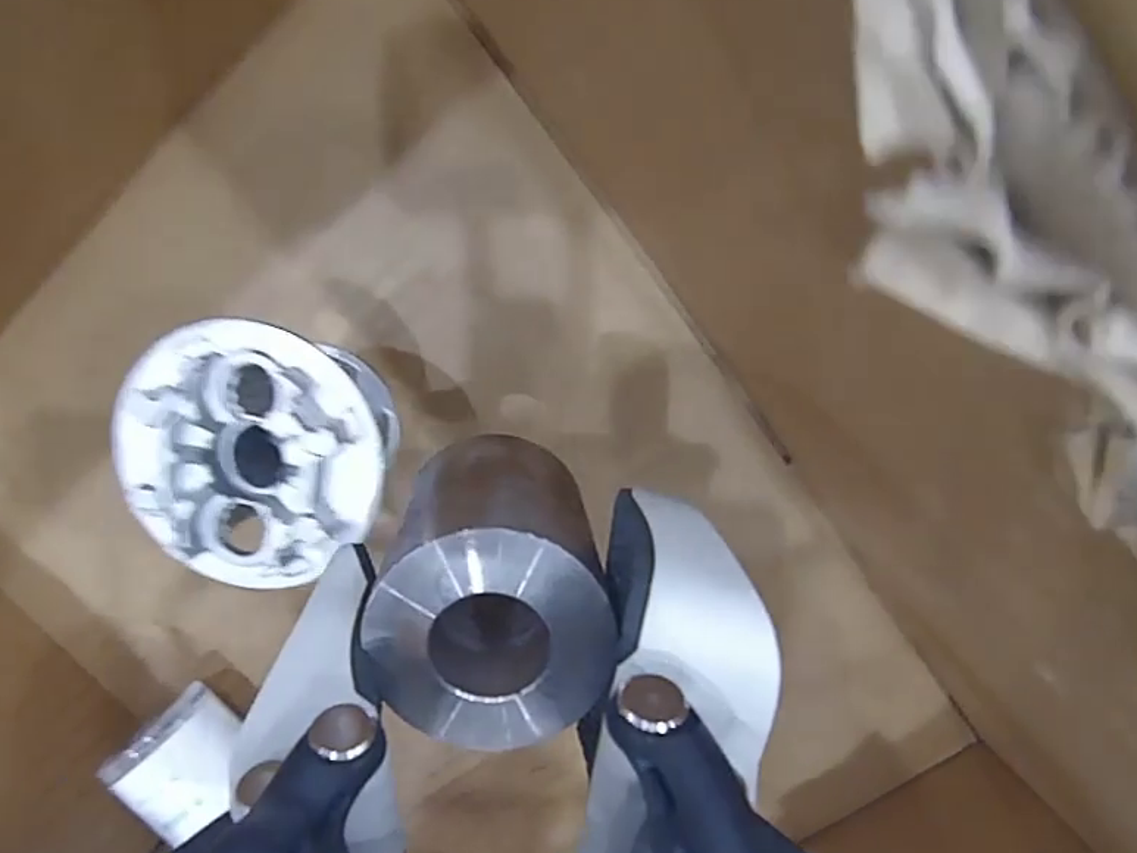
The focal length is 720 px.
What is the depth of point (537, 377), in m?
0.203
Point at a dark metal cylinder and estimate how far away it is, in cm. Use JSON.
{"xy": [489, 630], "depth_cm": 10.9}
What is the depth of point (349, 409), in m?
0.151
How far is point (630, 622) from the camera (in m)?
0.102
